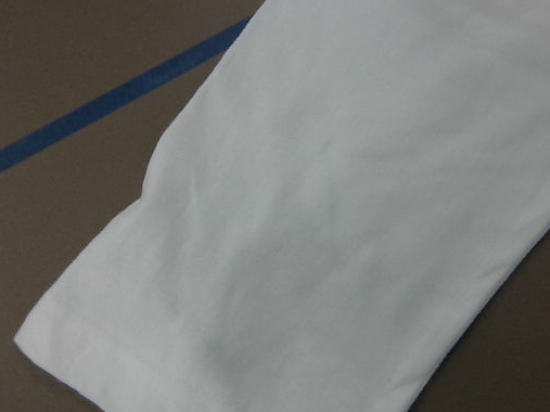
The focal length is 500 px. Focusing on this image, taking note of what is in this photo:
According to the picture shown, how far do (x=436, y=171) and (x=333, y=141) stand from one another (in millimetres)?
42

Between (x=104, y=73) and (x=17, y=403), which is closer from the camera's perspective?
(x=17, y=403)

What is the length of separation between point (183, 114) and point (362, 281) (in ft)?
0.331

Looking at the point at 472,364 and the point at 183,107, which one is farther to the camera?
the point at 183,107

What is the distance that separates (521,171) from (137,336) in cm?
15.7

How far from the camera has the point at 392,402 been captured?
17.3 centimetres

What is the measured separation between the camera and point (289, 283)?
185 mm

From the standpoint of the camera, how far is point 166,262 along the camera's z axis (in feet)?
0.630

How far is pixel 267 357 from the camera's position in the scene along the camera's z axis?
0.180 m

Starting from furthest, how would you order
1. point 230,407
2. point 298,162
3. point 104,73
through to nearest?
point 104,73 > point 298,162 > point 230,407

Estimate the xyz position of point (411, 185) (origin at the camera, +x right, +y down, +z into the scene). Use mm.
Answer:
(52, -8, 192)

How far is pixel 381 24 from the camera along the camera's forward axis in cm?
21.9

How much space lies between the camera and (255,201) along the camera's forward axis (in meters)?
0.195

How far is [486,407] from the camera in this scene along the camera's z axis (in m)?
0.174

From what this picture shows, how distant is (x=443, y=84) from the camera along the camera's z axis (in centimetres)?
20.8

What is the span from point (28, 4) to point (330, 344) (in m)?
0.206

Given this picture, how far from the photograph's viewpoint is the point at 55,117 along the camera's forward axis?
0.220 m

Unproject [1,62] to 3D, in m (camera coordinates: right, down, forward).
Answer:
(-0.123, -0.065, 0.231)

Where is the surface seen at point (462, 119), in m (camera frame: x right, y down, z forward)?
(0.077, -0.035, 0.203)

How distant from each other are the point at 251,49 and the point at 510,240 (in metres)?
0.133

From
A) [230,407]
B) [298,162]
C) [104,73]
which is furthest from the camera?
[104,73]

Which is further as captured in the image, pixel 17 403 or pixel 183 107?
pixel 183 107

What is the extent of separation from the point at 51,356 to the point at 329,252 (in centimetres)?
10.7
